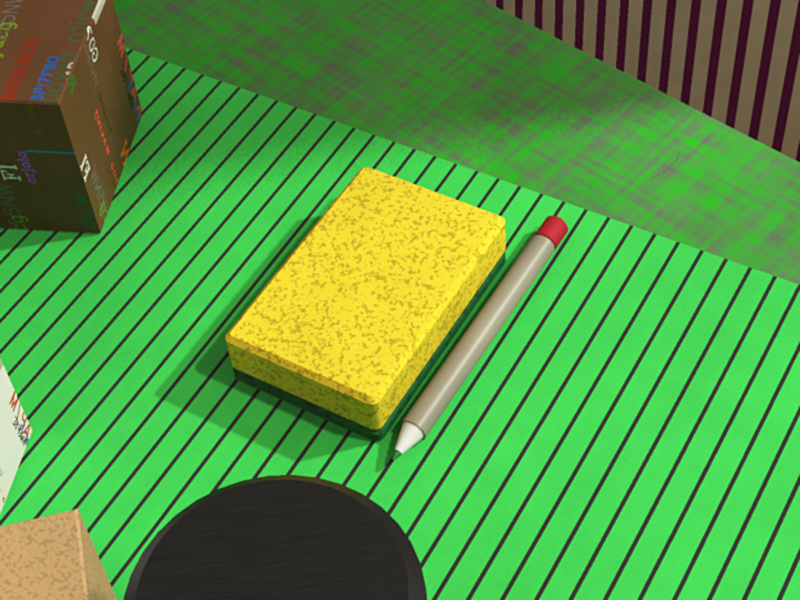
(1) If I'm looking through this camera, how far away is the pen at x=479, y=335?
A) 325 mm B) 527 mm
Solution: B
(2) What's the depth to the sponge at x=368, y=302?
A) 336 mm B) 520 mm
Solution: B
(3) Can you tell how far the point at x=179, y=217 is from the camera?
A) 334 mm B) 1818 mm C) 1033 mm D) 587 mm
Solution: D
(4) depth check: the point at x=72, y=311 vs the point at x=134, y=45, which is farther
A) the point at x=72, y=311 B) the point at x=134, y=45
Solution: B
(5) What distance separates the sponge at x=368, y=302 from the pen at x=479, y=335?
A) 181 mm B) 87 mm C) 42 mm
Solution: C
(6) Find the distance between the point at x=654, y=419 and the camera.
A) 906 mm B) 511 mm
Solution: B
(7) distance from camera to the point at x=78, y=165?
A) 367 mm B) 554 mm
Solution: B
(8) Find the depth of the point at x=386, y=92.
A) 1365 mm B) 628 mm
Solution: B
